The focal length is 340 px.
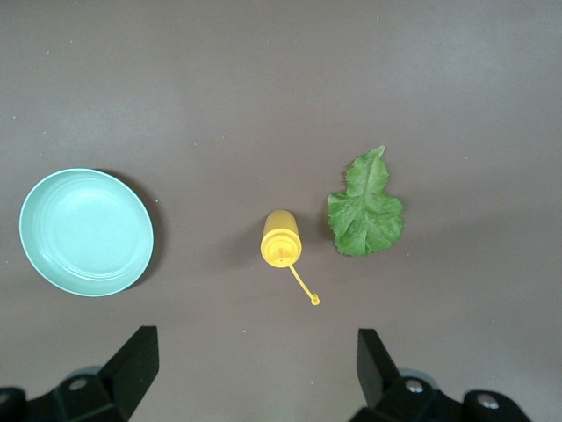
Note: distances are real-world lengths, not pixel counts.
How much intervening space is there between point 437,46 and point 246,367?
587 mm

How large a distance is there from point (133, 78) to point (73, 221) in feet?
0.777

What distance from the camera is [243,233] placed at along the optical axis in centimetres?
53.5

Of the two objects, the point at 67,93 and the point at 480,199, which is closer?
the point at 67,93

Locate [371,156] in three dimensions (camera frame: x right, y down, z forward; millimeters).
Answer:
(133, -84, 508)

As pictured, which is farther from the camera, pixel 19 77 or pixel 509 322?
pixel 509 322

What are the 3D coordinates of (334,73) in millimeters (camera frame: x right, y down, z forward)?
(74, -201, 490)

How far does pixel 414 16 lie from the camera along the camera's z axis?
0.476 metres

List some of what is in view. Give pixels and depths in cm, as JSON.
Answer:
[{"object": "yellow squeeze bottle", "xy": [281, 237], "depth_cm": 38.7}, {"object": "green lettuce leaf", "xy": [364, 209], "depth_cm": 52.0}, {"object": "mint green plate", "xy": [87, 232], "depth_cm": 52.5}]

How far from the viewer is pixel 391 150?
51.2 centimetres

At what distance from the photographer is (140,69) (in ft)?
1.594

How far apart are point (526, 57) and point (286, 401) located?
2.180 feet

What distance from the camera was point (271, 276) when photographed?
549 mm

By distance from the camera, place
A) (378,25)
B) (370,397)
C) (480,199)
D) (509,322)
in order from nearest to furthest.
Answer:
(370,397)
(378,25)
(480,199)
(509,322)

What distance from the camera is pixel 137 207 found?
50.9 cm

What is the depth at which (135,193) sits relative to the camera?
518 mm

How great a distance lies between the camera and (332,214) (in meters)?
0.512

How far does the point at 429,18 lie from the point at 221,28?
295 mm
